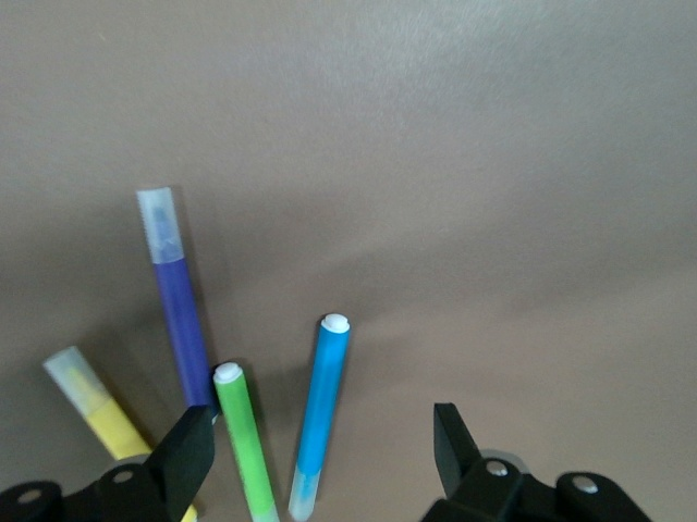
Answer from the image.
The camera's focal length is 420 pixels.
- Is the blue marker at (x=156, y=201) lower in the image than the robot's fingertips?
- Nope
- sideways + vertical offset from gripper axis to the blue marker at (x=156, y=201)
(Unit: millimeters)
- Left by 81mm, up by 84mm
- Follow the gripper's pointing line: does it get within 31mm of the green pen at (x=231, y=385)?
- Nope
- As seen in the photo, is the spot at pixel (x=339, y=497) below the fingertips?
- Yep
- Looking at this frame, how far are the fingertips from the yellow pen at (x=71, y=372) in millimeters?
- 145mm
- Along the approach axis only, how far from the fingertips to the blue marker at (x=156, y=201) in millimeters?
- 46mm
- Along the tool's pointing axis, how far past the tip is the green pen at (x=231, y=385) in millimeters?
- 60mm
